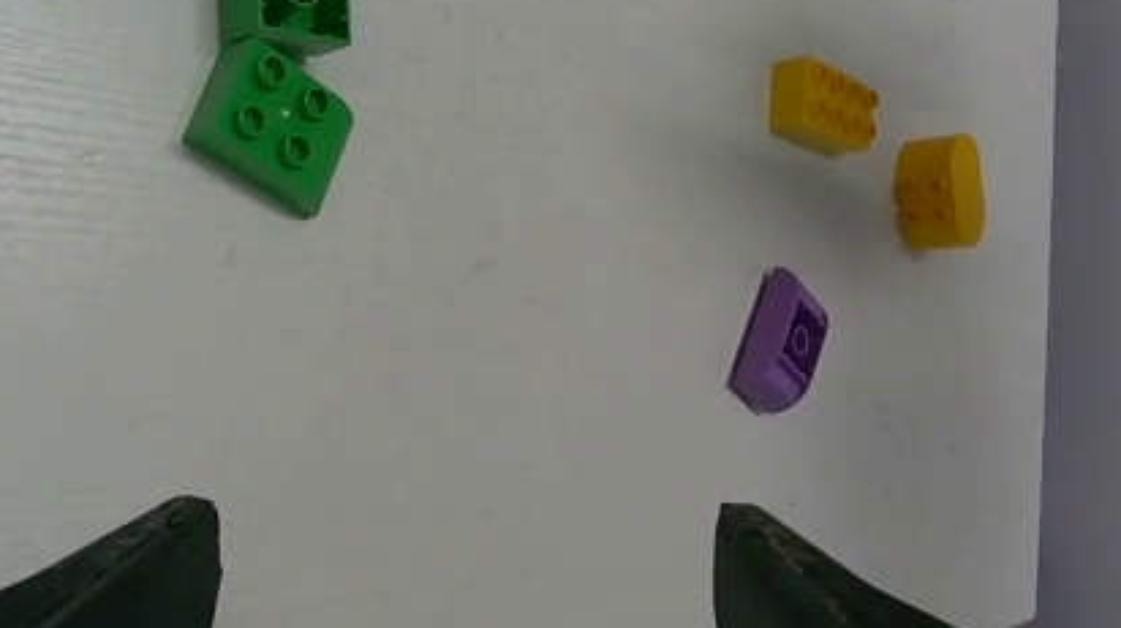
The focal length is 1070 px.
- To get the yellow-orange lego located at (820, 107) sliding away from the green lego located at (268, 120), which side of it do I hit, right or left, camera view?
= left
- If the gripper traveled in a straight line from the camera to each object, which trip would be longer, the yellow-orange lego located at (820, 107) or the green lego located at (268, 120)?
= the yellow-orange lego
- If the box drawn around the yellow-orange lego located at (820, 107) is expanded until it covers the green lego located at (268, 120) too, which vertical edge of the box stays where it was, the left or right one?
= right
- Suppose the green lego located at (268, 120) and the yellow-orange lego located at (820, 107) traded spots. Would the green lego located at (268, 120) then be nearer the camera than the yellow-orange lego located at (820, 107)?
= no
